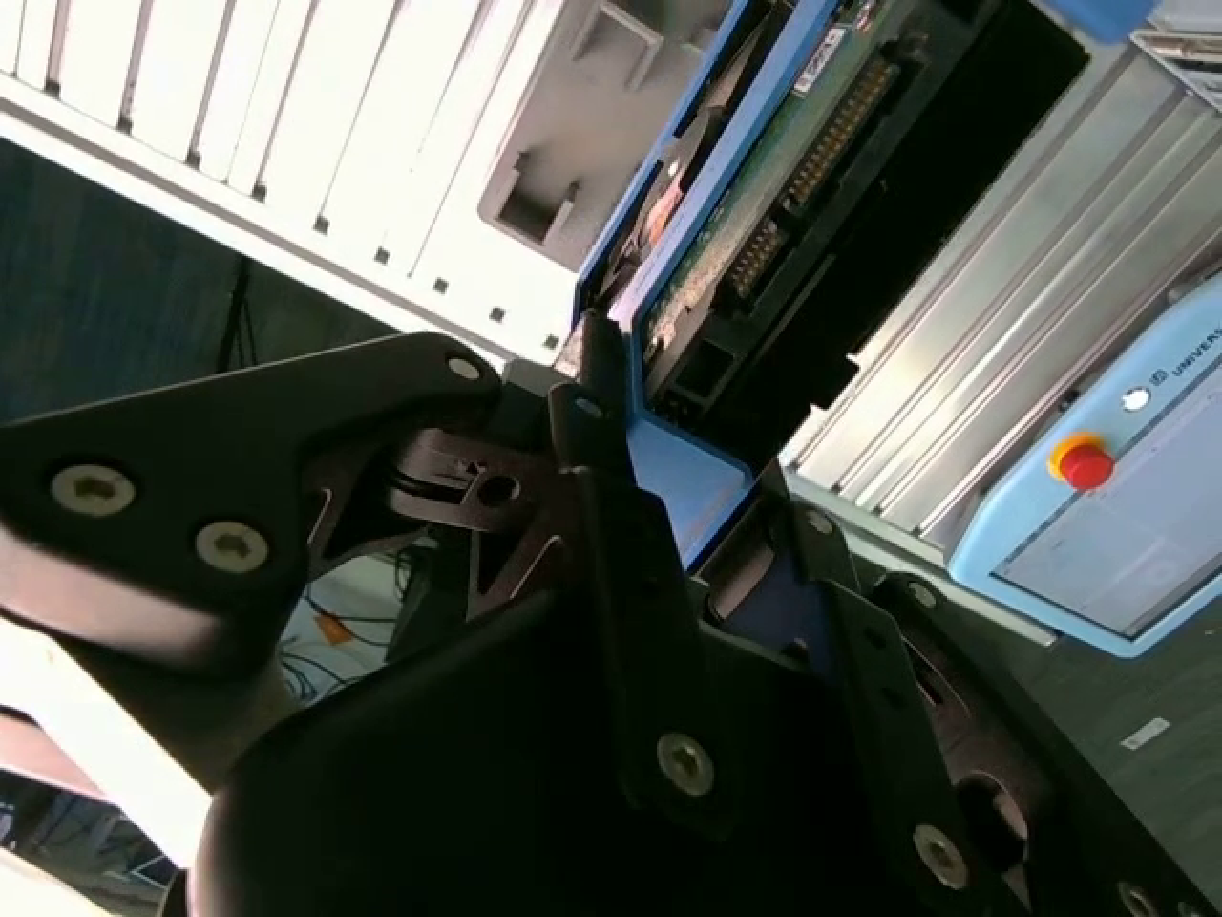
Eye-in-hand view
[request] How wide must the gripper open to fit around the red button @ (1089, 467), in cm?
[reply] approx. 2.9cm
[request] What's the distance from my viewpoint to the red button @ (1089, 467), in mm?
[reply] approx. 475mm
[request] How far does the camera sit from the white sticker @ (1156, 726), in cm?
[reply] approx. 192.4cm
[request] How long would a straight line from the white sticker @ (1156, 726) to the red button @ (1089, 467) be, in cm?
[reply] approx. 195.1cm
